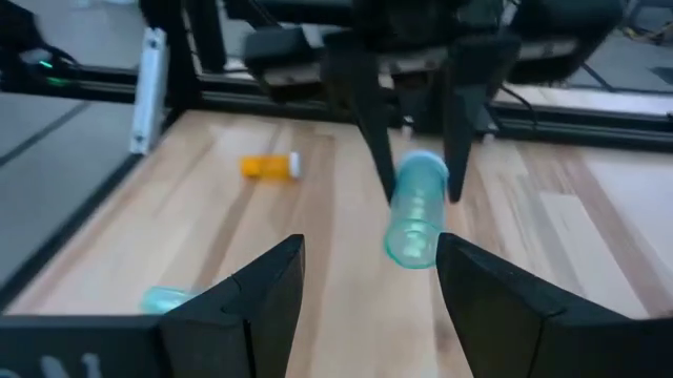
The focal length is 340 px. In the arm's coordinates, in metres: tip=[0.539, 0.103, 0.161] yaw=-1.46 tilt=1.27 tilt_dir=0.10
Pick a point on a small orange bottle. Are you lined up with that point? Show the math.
Small orange bottle: at (279, 167)
Going straight down, the gripper lands: below the picture
Offset right in the picture: about -0.075 m
Offset up in the picture: about 0.233 m
Picture right, in the arm's axes = (cos(yaw), sin(yaw)) = (cos(-1.46), sin(-1.46)) = (0.111, -0.994)
Picture up, in the arm's axes = (-sin(yaw), cos(yaw)) = (0.994, 0.111)
Move = offset right * picture right + offset up * picture up = -0.075 * (0.111, -0.994) + 0.233 * (0.994, 0.111) = (0.223, 0.100) m
New position = tip + move = (0.539, 0.103) + (0.223, 0.100) = (0.762, 0.203) m
Distance to move = sqrt(0.223^2 + 0.100^2) = 0.244 m
Lined up (within 0.02 m)? 0.244 >= 0.02, so no
